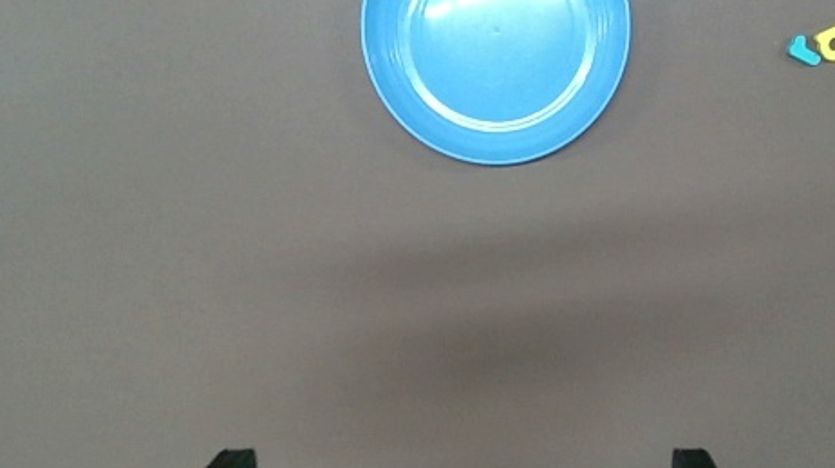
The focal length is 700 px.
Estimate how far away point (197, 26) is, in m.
0.538
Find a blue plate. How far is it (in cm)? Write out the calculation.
Position in the image: (496, 9)
Edge pixels: (362, 27), (629, 27)
Size in pixels = 629 - 362 = 267 px
True size ~ 19.8 cm
Depth = focal length * true size / size in pixels = 700 * 19.8 / 267 = 51.9 cm
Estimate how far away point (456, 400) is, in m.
0.589
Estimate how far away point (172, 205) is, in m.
0.562
